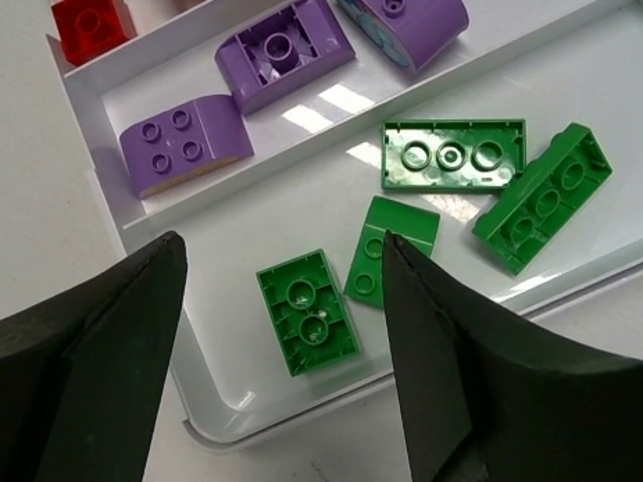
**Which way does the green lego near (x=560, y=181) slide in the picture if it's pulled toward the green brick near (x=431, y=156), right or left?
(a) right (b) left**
(b) left

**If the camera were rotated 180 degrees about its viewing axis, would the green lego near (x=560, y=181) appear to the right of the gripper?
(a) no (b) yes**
(a) no

